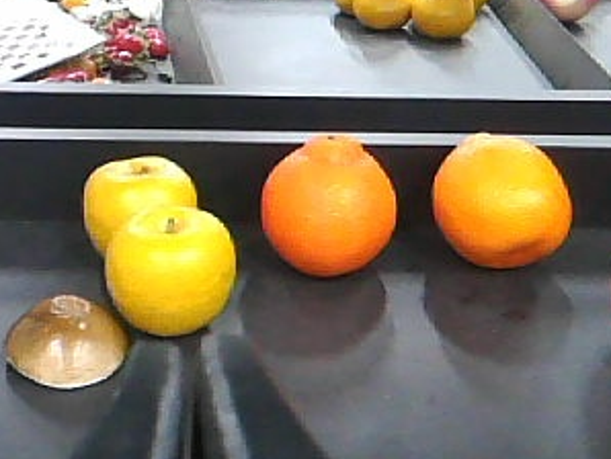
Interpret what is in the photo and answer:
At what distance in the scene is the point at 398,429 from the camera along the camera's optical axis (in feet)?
1.849

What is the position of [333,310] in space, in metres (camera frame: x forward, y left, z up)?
(0.667, -0.017, -0.052)

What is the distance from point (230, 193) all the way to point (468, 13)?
22.09 inches

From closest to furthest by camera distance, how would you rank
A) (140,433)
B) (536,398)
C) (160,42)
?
(140,433) < (536,398) < (160,42)

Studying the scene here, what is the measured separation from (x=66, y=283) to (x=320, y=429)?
21.2 cm

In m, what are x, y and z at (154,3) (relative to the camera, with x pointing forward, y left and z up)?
(1.197, 0.180, 0.272)

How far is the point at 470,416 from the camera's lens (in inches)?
22.80

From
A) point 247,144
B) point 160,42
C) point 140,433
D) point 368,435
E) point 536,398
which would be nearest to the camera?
point 140,433

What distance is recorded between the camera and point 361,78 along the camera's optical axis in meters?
1.085

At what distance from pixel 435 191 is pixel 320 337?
148 millimetres

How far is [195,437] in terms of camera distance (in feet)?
0.337

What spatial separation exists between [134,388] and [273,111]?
746 mm

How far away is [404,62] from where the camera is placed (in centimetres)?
114.4

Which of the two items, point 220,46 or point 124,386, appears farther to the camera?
point 220,46

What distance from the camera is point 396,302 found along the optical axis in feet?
2.249

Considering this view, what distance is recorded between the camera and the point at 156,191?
0.667m

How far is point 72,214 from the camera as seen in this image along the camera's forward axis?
2.464 ft

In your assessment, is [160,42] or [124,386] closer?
[124,386]

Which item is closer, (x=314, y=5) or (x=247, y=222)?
(x=247, y=222)

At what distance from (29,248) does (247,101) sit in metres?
0.230

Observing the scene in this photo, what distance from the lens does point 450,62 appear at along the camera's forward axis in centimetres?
115.2

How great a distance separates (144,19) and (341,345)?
66.0 cm

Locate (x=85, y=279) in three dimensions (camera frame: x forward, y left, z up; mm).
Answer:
(677, 148, -34)
